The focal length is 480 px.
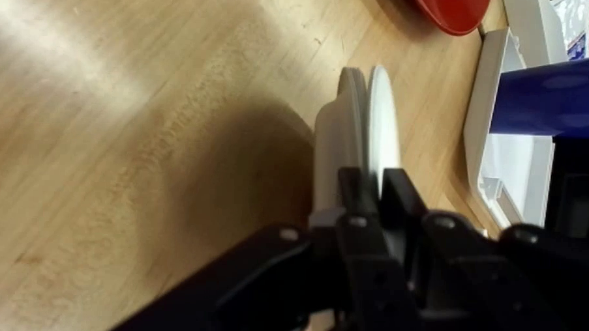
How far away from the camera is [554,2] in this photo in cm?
58.9

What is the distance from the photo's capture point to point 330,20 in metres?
0.309

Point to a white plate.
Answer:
(384,123)

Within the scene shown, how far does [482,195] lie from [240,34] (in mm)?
298

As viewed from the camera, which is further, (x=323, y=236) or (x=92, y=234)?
(x=92, y=234)

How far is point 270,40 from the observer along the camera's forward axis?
0.876ft

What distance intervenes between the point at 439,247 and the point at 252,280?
0.153 feet

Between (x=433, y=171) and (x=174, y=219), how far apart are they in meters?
0.276

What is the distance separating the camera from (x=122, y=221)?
0.201 meters

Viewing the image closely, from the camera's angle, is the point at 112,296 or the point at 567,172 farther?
the point at 567,172

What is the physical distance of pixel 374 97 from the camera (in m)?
0.180

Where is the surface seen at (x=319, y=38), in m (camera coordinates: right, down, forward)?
(0.016, -0.081, 0.301)

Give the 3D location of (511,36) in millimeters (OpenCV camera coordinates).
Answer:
(238, -142, 524)

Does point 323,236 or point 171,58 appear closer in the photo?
point 323,236

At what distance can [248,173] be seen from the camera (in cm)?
25.6

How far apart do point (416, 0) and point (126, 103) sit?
240 millimetres

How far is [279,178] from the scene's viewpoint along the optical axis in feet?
0.903

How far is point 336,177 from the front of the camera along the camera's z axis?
0.604 ft
